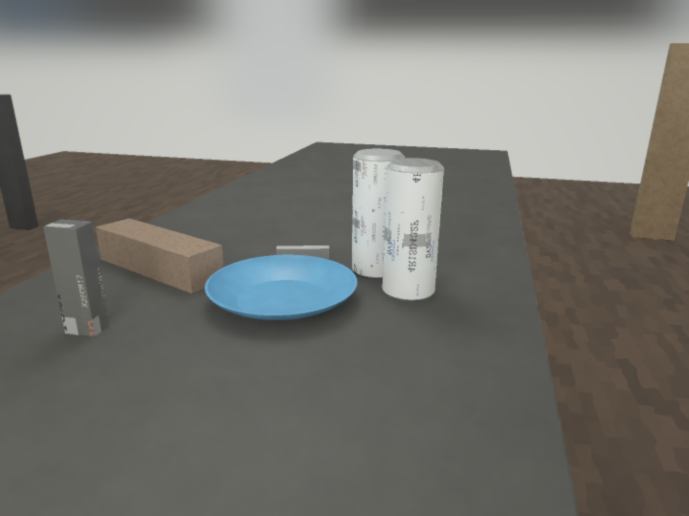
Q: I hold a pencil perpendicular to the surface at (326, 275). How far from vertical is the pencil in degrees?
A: Approx. 31 degrees.
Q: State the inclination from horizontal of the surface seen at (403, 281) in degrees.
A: Approx. 90 degrees.
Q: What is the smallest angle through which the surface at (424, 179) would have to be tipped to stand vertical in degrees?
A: Approx. 0 degrees.
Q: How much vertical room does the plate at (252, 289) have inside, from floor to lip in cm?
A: Approx. 1.8 centimeters.
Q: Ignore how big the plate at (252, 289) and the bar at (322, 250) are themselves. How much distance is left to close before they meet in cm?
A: Approx. 4.0 centimeters.
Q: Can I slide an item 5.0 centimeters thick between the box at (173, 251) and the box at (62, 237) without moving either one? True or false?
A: True.
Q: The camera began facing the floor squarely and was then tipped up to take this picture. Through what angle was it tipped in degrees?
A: Approx. 69 degrees.
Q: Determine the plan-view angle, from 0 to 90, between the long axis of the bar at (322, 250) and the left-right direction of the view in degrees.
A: Approx. 3 degrees.
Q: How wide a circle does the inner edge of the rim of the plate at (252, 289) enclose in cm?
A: Approx. 14.2 centimeters.
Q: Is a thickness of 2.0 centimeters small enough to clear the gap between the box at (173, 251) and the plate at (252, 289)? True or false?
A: False.
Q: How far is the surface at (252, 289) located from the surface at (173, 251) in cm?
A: Approx. 8.7 centimeters.
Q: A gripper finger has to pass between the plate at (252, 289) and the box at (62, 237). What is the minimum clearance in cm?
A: Approx. 8.5 centimeters.
